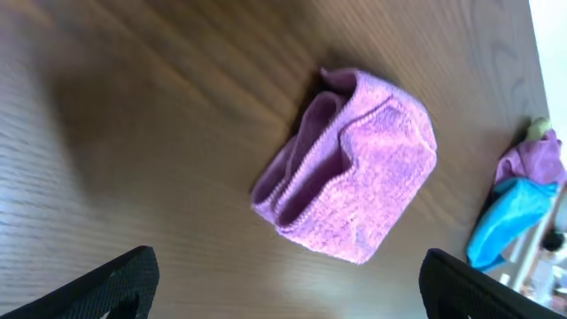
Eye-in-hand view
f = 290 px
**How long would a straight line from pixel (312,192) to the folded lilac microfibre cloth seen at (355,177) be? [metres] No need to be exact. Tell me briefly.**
approx 0.03 m

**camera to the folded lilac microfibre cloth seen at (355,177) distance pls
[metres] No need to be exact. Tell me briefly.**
It's roughly 0.18 m from the lens.

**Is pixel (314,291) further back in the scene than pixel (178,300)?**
Yes

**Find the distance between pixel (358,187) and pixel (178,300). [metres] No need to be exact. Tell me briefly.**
0.14 m or so.

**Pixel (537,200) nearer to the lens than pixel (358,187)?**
No

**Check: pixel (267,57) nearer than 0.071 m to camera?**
No

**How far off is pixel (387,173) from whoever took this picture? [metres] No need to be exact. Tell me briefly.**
Roughly 0.22 m from the viewpoint.

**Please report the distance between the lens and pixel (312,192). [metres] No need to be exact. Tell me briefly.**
Estimated at 0.18 m.

